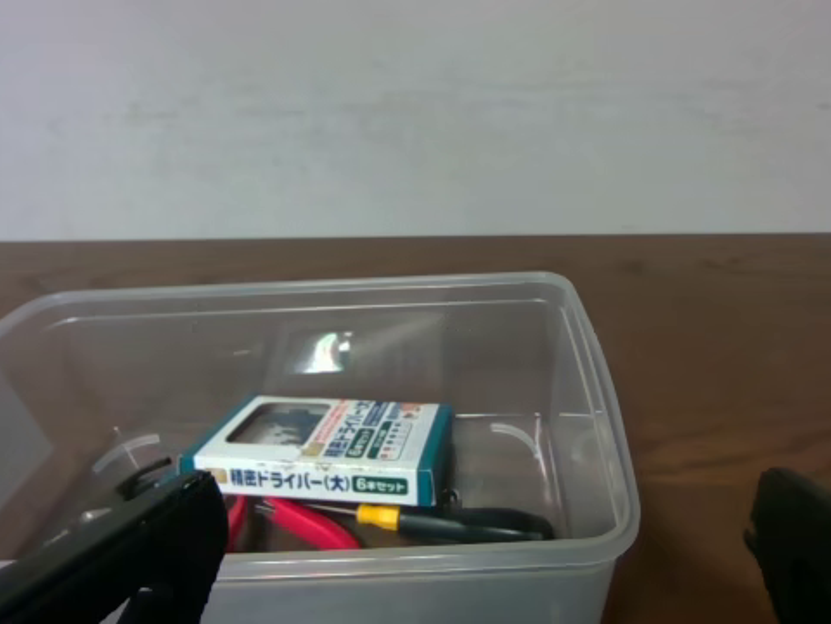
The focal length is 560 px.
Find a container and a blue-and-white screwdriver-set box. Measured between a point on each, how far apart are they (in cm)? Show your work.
Container: pixel (96, 380), depth ~ 34.5 cm
Blue-and-white screwdriver-set box: pixel (319, 449), depth ~ 29.4 cm
Gap in the image plane ~ 15.6 cm
Depth gap = 34.5 - 29.4 = 5.1 cm
Distance = sqrt(gap in the image plane**2 + depth gap**2) = sqrt(15.6**2 + 5.1**2) = 16.4 cm
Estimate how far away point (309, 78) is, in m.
0.55
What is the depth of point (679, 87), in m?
0.54
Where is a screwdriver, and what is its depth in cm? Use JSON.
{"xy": [485, 526], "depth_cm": 27.5}
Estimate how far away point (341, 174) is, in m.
0.60
